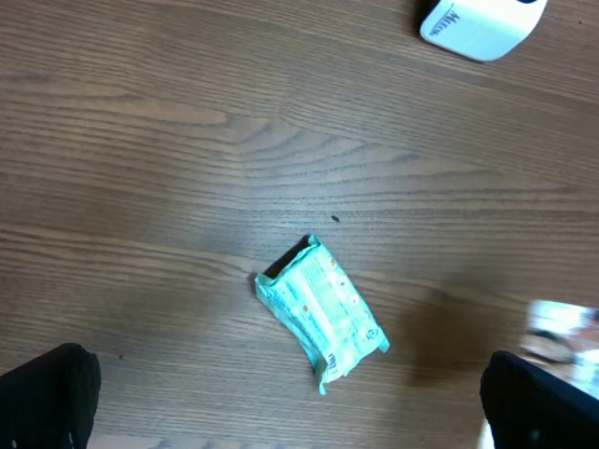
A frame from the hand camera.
Is the arm lined up on the teal pack, give or take 2 inches? -> no
What's the along-axis gap between the gripper tips and the teal pack? -> 8.2 inches
